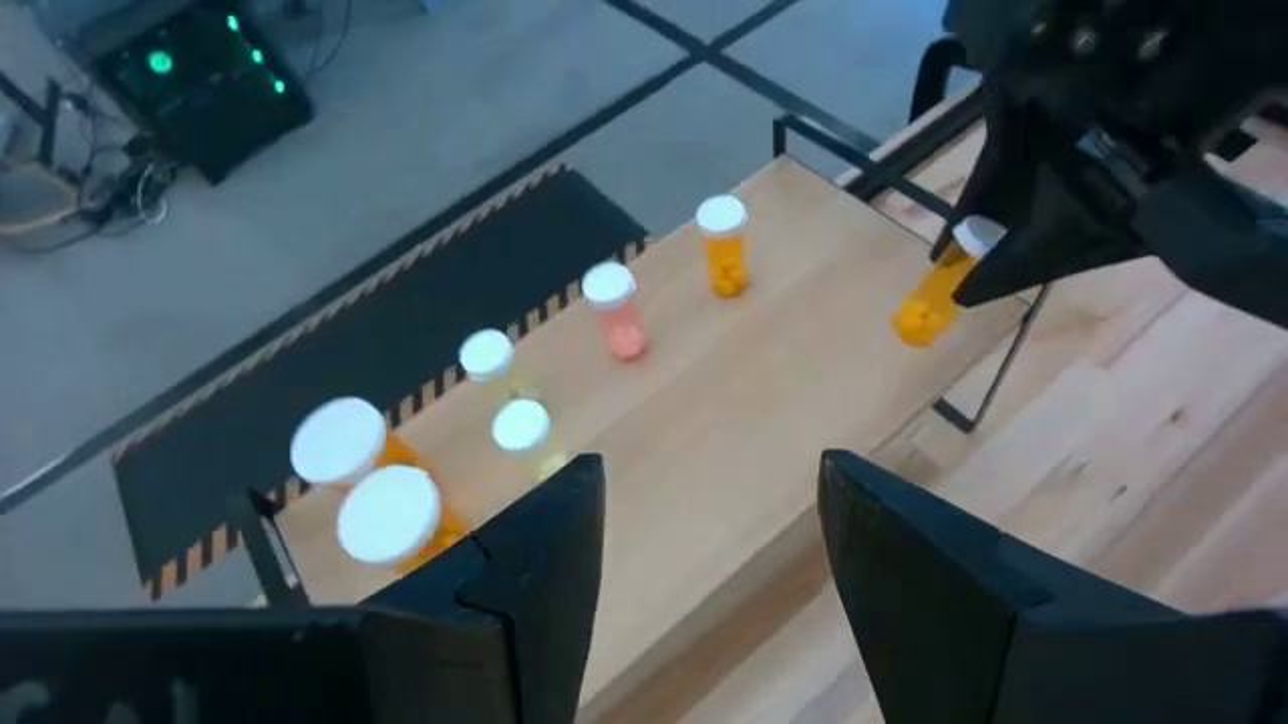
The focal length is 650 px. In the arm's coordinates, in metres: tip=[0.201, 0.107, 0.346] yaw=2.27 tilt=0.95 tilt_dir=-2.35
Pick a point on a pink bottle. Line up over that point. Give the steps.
Pink bottle: at (610, 280)
Spot straight below the gripper: (747, 718)
Error right in the picture ≈ -0.052 m
Error up in the picture ≈ 0.188 m
Picture right, in the arm's axes = (cos(yaw), sin(yaw)) = (cos(2.27), sin(2.27)) = (-0.644, 0.765)
Picture up, in the arm's axes = (-sin(yaw), cos(yaw)) = (-0.765, -0.644)
Move = error right × picture right + error up × picture up = -0.052 × (-0.644, 0.765) + 0.188 × (-0.765, -0.644) = (-0.110, -0.161) m
New position = tip + move = (0.201, 0.107) + (-0.110, -0.161) = (0.091, -0.054) m
Length of the move = √((-0.110)² + (-0.161)²) = 0.195 m
Already lined up (within 0.02 m)? 0.195 ≥ 0.02, so no
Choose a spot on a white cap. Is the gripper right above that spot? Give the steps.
White cap: at (391, 511)
Spot straight below the gripper: (747, 718)
Error right in the picture ≈ -0.147 m
Error up in the picture ≈ 0.064 m
Picture right, in the arm's axes = (cos(yaw), sin(yaw)) = (cos(2.27), sin(2.27)) = (-0.644, 0.765)
Picture up, in the arm's axes = (-sin(yaw), cos(yaw)) = (-0.765, -0.644)
Move = error right × picture right + error up × picture up = -0.147 × (-0.644, 0.765) + 0.064 × (-0.765, -0.644) = (0.046, -0.154) m
New position = tip + move = (0.201, 0.107) + (0.046, -0.154) = (0.247, -0.047) m
Length of the move = √(0.046² + (-0.154)²) = 0.161 m
Lined up (within 0.02 m)? 0.161 ≥ 0.02, so no
